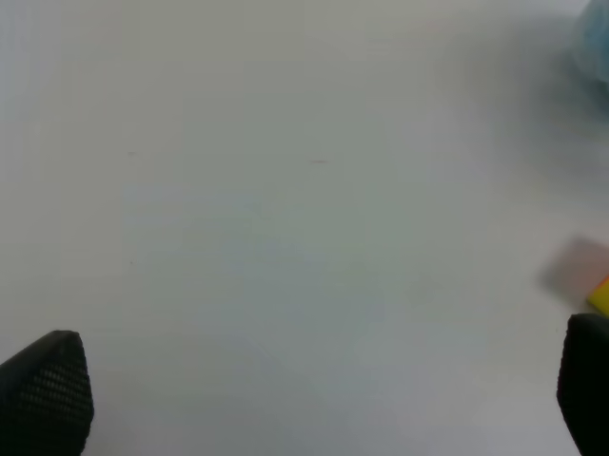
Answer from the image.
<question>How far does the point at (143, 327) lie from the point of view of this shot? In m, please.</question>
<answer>~0.375 m</answer>
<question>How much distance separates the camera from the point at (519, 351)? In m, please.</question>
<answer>~0.377 m</answer>
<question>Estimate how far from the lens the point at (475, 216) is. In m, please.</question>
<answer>~0.432 m</answer>
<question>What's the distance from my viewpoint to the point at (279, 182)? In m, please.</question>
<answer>~0.441 m</answer>
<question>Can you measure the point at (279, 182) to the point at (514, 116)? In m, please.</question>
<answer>~0.208 m</answer>
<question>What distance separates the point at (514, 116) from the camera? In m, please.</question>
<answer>~0.487 m</answer>
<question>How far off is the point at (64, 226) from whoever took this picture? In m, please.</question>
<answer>~0.412 m</answer>
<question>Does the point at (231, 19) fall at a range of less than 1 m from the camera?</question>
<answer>yes</answer>
